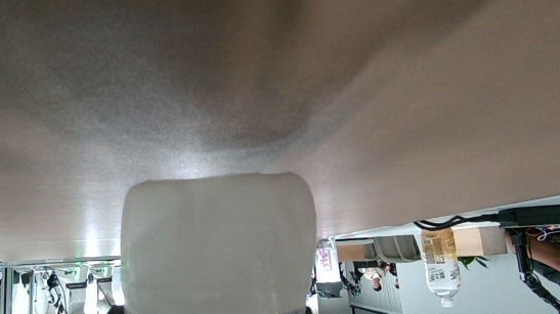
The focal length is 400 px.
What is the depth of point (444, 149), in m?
0.190
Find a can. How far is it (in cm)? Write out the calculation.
Position in the image: (217, 285)
Opposite edges: (125, 300), (305, 300)
Span in pixels = 305 − 125 = 180 px
True span ≈ 6.0 cm
Distance from the camera = focal length × true span ÷ span in pixels = 400 × 6.0 ÷ 180 = 13.3 cm
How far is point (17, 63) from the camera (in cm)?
8.6
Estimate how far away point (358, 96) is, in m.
0.118
